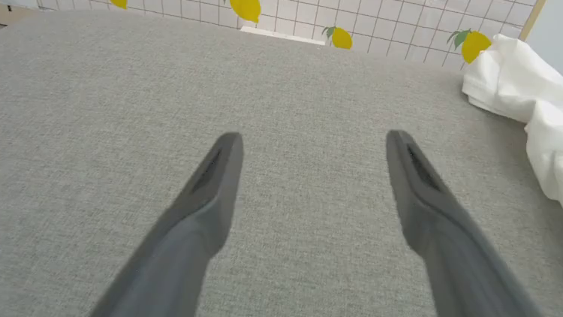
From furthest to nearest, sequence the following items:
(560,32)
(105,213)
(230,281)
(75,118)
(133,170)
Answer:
1. (560,32)
2. (75,118)
3. (133,170)
4. (105,213)
5. (230,281)

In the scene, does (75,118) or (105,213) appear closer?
(105,213)

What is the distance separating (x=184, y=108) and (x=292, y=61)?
0.423 ft

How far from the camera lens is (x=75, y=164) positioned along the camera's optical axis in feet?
0.77

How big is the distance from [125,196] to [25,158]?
0.08 m

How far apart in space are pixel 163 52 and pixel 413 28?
0.70 m

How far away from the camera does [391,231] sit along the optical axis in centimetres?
21.8

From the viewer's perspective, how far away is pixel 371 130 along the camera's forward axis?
28.7 centimetres

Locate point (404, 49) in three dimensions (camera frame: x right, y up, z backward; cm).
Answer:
(31.2, 27.5, -89.9)

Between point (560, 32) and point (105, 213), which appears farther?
point (560, 32)

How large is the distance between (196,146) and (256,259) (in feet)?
0.30

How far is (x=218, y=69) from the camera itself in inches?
13.05

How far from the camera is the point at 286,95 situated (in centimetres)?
31.1

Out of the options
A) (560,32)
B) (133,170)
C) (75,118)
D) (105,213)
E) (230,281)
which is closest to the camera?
(230,281)

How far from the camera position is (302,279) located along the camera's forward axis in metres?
0.19

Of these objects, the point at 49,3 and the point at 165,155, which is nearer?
the point at 165,155

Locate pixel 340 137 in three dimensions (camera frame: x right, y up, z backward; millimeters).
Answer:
(44, 17, -276)

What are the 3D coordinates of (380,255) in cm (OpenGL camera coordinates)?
(5.4, -5.3, -20.6)

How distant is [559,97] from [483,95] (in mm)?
61

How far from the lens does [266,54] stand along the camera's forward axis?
0.37 metres

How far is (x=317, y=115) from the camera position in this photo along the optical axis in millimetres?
294

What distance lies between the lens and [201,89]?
0.998ft

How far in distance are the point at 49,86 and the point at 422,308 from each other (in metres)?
0.31
